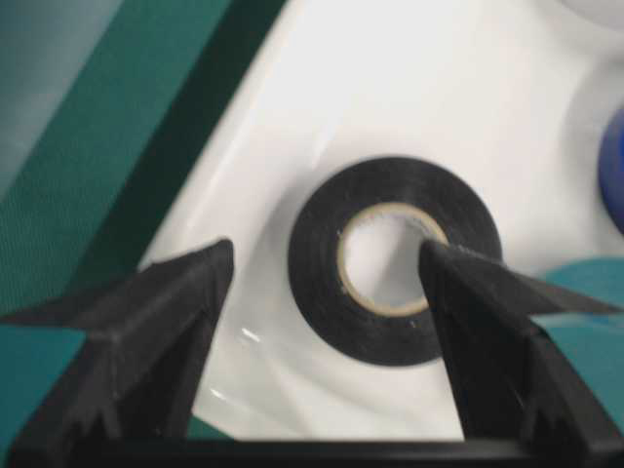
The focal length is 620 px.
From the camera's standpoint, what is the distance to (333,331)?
19.9 centimetres

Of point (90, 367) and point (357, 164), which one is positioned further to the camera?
point (357, 164)

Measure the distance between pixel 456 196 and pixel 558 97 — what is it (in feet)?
0.202

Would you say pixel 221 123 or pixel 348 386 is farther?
pixel 348 386

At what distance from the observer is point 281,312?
0.219 meters

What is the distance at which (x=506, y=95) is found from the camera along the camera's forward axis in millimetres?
226

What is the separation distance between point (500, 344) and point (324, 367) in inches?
4.50

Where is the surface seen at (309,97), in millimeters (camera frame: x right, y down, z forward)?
(3, -48, 224)

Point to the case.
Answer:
[390,88]

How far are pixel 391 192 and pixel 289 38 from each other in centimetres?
5.9

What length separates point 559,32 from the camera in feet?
0.750

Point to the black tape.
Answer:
[317, 283]

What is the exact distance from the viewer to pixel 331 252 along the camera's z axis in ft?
0.664

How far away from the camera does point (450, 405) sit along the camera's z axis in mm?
211

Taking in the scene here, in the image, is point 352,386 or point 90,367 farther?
point 352,386

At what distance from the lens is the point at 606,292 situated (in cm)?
19.6

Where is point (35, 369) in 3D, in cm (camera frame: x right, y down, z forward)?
(-3.9, 2.1, 9.1)

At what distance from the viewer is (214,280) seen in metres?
0.152

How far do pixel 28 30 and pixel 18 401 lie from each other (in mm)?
194
